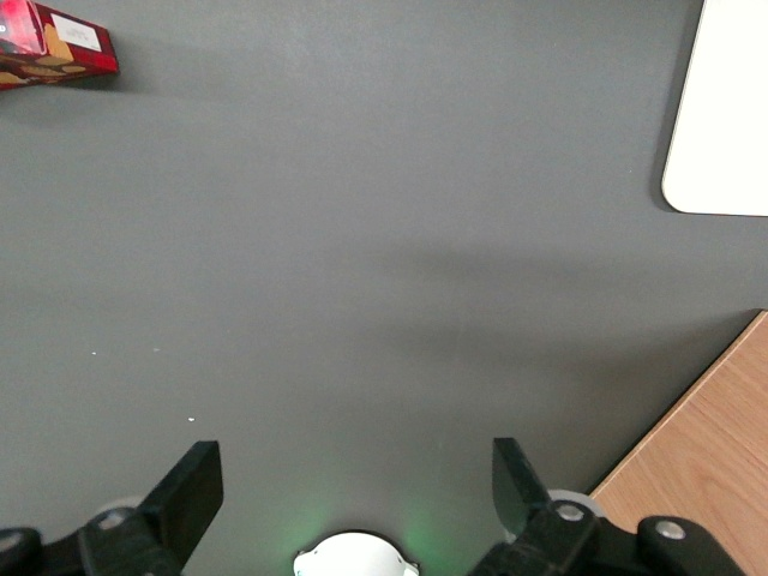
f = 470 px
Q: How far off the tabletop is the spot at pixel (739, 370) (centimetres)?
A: about 4.0 cm
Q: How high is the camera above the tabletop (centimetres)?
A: about 51.7 cm
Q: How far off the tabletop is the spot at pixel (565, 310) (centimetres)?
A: about 0.0 cm
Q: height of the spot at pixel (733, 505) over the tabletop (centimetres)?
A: about 14.6 cm
